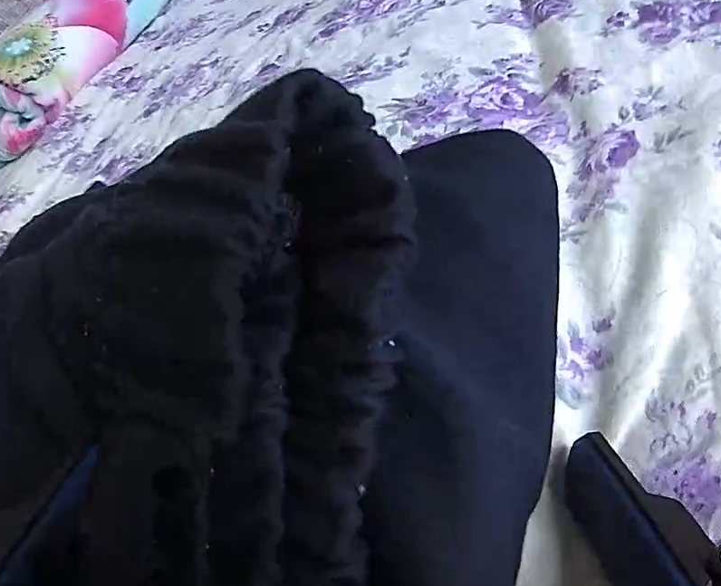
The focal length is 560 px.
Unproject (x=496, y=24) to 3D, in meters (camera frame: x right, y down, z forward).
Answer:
(0.063, -0.122, 0.229)

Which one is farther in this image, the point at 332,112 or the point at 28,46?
the point at 28,46

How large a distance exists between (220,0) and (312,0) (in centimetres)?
22.8

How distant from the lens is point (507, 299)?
124 millimetres

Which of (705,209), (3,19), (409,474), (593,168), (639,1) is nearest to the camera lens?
(409,474)

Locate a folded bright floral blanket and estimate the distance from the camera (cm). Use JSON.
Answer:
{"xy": [51, 52], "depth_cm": 45.4}

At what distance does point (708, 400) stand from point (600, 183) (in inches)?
2.88

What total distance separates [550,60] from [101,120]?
37.2cm

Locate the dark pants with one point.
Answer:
(268,396)

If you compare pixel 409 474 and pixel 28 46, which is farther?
pixel 28 46

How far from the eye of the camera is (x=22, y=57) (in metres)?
0.44

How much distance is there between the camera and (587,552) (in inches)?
3.61

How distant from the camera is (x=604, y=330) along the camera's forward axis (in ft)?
0.40

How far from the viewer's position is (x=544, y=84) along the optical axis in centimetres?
18.6

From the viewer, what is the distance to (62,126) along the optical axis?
0.45 metres

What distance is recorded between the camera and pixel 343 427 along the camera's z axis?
0.338 ft

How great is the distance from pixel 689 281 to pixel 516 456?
0.06 m

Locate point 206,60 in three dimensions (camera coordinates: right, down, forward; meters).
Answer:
(-0.119, -0.181, 0.396)

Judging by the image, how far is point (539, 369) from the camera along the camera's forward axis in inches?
4.55
